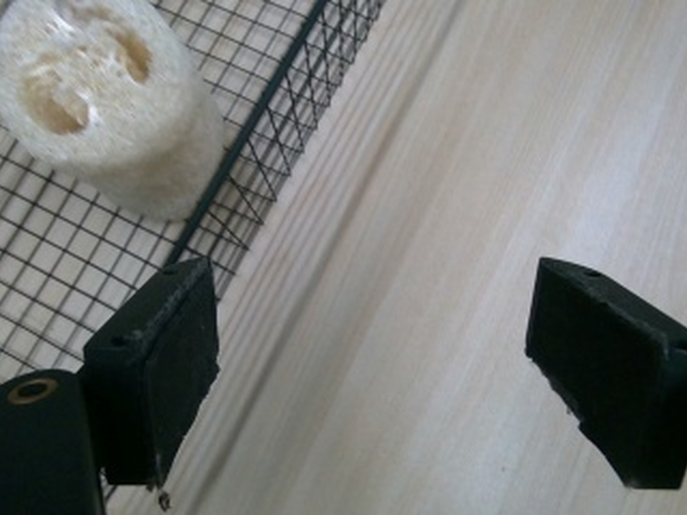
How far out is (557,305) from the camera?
0.09 metres

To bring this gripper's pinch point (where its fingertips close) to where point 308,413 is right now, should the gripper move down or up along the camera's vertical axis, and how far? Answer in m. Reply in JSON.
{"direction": "down", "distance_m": 0.061}

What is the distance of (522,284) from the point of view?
21.2 centimetres

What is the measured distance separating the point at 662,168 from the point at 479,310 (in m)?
0.11

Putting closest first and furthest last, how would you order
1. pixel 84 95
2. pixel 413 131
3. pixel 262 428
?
pixel 84 95, pixel 262 428, pixel 413 131

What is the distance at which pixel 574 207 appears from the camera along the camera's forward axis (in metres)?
0.22

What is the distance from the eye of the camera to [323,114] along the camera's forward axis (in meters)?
0.23

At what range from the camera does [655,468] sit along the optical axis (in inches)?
2.76

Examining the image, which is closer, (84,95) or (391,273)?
(84,95)

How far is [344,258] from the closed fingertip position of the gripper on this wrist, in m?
0.10

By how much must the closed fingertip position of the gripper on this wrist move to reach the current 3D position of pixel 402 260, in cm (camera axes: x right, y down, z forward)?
(2.0, -0.6, 10.1)

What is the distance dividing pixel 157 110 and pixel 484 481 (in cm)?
19.3

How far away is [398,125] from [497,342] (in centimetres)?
11.1

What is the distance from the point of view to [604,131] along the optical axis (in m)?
0.23

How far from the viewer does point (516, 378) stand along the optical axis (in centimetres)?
20.5

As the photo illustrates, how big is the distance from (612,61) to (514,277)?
0.12m

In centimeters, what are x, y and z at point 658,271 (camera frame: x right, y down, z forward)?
(14.3, 0.6, 21.3)

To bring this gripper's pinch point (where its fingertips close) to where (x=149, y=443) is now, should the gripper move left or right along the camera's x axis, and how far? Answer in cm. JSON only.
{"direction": "left", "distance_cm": 3.5}

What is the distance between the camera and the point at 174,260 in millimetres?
133

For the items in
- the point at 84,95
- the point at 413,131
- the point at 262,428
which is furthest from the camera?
the point at 413,131

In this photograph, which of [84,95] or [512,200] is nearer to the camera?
[84,95]

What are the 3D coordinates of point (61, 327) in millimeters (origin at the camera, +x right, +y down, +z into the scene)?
(-130, 32, 210)

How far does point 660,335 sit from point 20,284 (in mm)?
246

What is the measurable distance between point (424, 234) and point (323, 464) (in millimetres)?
111

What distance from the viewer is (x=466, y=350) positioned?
0.21 meters

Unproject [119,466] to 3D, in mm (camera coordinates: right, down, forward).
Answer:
(-33, 31, 68)
